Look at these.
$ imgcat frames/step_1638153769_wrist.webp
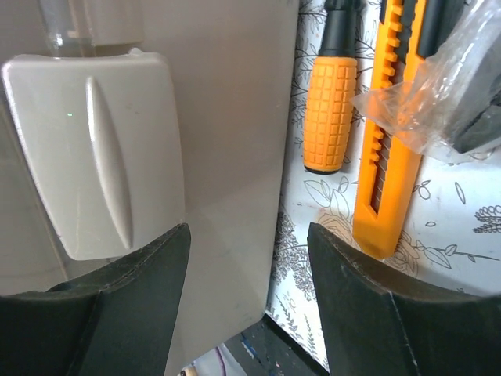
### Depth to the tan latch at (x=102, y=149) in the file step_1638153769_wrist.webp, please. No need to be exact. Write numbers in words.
Twelve centimetres

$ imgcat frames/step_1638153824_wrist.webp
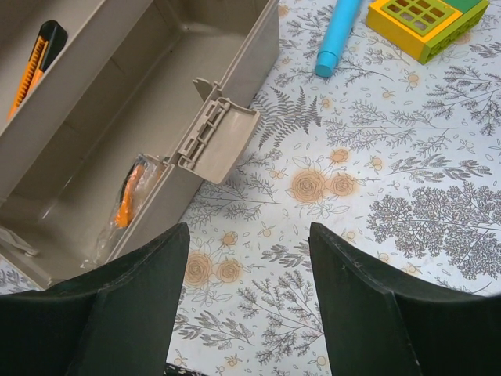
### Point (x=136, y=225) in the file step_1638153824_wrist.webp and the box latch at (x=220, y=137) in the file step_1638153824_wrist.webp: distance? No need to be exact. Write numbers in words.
Twelve centimetres

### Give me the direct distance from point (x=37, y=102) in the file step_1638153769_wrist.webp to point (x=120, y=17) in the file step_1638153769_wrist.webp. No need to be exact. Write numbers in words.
Four centimetres

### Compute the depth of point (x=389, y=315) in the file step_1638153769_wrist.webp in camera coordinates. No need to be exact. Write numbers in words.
Six centimetres

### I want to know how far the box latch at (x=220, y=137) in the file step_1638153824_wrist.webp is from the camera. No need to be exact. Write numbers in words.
Thirty-two centimetres

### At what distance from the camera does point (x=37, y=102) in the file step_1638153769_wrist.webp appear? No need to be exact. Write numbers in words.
Eleven centimetres

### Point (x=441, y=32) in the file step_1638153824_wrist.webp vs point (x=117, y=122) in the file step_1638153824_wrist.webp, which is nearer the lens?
Point (x=441, y=32) in the file step_1638153824_wrist.webp

